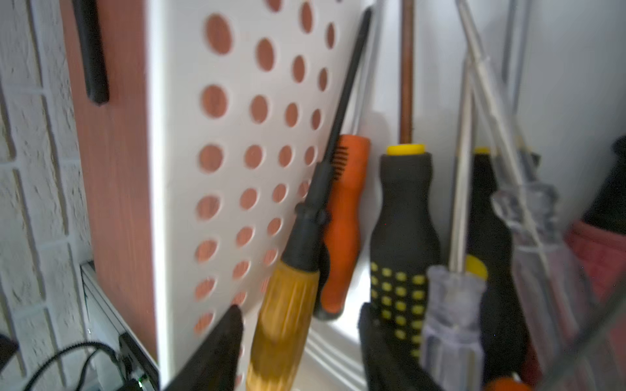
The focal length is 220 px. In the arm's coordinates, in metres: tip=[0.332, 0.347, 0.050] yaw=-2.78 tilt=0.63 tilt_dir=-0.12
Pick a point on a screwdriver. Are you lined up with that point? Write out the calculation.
Screwdriver: pixel (342, 235)
Spot straight below the gripper: (299, 316)
Offset right in the picture: about 0.011 m
Offset up in the picture: about 0.031 m
Picture right, in the arm's axes = (cos(yaw), sin(yaw)) = (cos(-2.78), sin(-2.78)) = (-0.935, -0.354)
Picture up, in the arm's axes = (-sin(yaw), cos(yaw)) = (0.354, -0.935)
Move = offset right * picture right + offset up * picture up = 0.011 * (-0.935, -0.354) + 0.031 * (0.354, -0.935) = (0.001, -0.033) m
Goal = tip + move = (0.332, 0.347) + (0.001, -0.033) = (0.333, 0.314) m
Distance to move = sqrt(0.001^2 + (-0.033)^2) = 0.033 m
Lined up (within 0.02 m)? 0.033 >= 0.02, so no
